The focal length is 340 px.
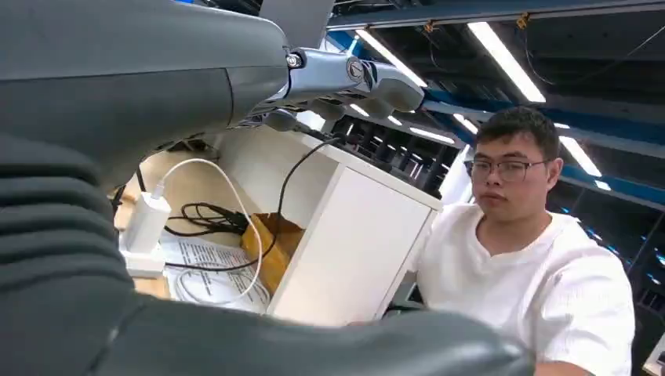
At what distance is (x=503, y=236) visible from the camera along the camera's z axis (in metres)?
0.652

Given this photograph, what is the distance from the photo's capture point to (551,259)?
1.951 ft

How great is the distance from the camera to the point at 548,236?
61.5 cm

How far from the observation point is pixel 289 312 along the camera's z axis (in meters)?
0.465

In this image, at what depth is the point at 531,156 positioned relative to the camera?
575 mm

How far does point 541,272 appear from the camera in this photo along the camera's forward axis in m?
0.598

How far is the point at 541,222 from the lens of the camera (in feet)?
2.072
